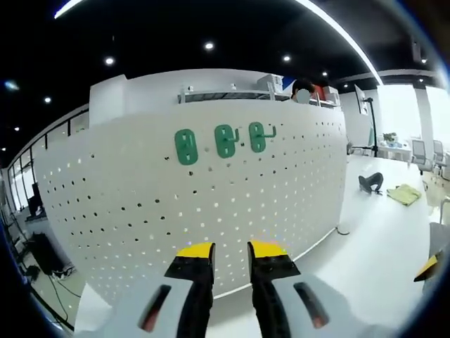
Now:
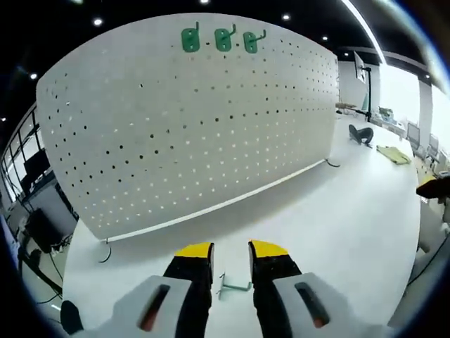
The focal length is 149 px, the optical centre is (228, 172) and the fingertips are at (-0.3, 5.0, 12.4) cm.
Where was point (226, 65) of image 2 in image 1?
[230, 176]
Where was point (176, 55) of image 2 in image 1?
[172, 169]
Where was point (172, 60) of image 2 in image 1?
[168, 171]
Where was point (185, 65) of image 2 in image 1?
[183, 182]
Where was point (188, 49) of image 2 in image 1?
[184, 161]
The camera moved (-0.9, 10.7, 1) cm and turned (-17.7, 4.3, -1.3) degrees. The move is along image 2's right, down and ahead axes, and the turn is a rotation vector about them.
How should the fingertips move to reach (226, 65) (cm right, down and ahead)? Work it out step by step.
Same point in image 1: (230, 176)
Lens distortion: too large to triangulate
Depth ≈ 18.7 cm
Right of the camera ≈ -0.4 cm
Down from the camera ≈ -16.6 cm
From the fingertips = (right, down, depth) - fingertips = (-0.4, -16.6, 18.7) - (-0.3, 5.0, 12.4) = (-0.1, -21.6, 6.3) cm
Between the fingers? no
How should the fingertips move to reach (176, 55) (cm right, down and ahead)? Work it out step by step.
Same point in image 1: (172, 169)
Lens distortion: too large to triangulate
Depth ≈ 15.2 cm
Right of the camera ≈ -7.3 cm
Down from the camera ≈ -16.4 cm
From the fingertips = (right, down, depth) - fingertips = (-7.3, -16.4, 15.2) - (-0.3, 5.0, 12.4) = (-7.0, -21.4, 2.8) cm
Between the fingers? no
